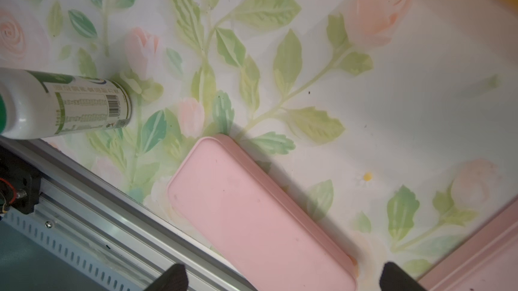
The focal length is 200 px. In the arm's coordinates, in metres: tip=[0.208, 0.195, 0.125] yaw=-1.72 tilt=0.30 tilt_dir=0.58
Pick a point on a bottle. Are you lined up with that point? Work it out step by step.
Bottle: at (49, 104)
Spot straight below the gripper: (306, 179)
Gap right in the picture ≈ -0.192 m
Gap up in the picture ≈ 0.069 m
Picture right, in the arm's axes = (cos(yaw), sin(yaw)) = (cos(-1.72), sin(-1.72)) = (-0.149, -0.989)
Picture up, in the arm's axes = (-sin(yaw), cos(yaw)) = (0.989, -0.149)
Move = gap right · picture right + gap up · picture up = -0.192 · (-0.149, -0.989) + 0.069 · (0.989, -0.149) = (0.097, 0.180) m
Goal = tip + move = (0.208, 0.195) + (0.097, 0.180) = (0.305, 0.375) m
Length of the move = √(0.097² + 0.180²) = 0.204 m
Lined up (within 0.02 m)? 0.204 ≥ 0.02, so no
